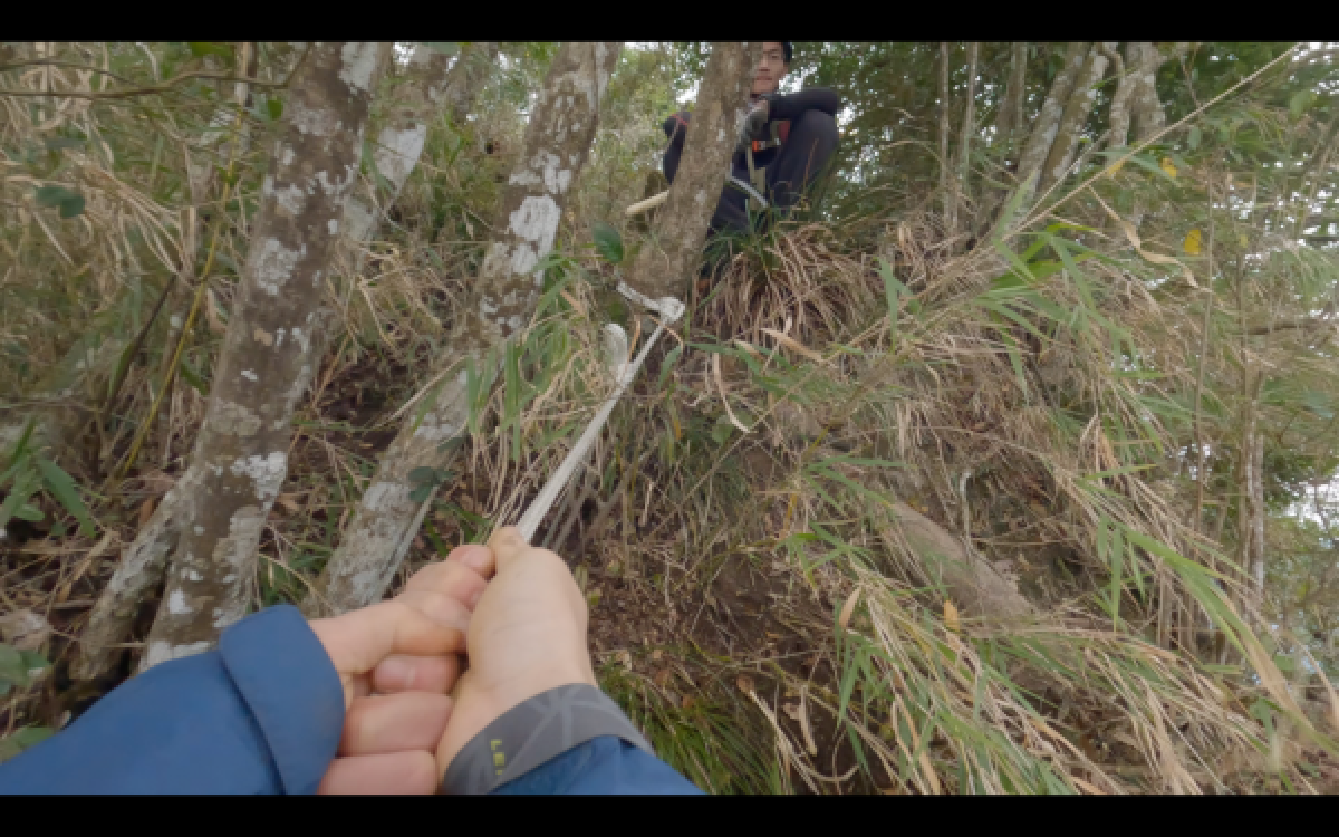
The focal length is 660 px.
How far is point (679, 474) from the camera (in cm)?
179.9
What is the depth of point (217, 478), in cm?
121.1
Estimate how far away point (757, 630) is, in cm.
164.9
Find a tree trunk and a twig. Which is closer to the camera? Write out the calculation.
Tree trunk: pixel (259, 358), depth ≈ 113.0 cm
Twig: pixel (1137, 150), depth ≈ 135.1 cm
Depths: 113.0 < 135.1
Answer: tree trunk
